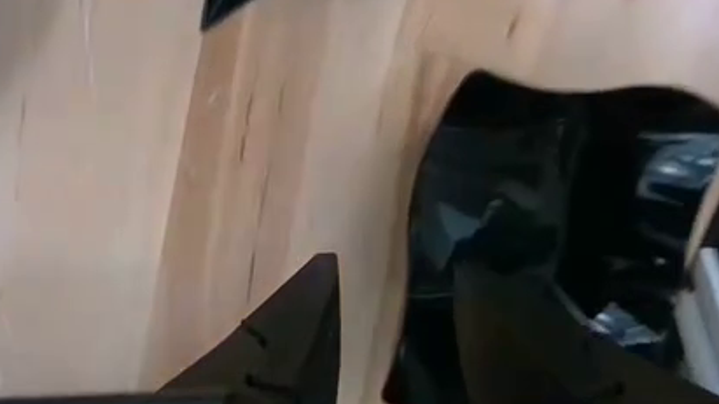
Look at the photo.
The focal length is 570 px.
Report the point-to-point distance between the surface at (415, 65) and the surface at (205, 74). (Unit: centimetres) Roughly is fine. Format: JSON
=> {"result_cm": 5}
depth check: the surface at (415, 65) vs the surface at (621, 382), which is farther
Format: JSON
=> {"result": "surface at (415, 65)"}
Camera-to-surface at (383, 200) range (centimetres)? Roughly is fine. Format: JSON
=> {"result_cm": 16}
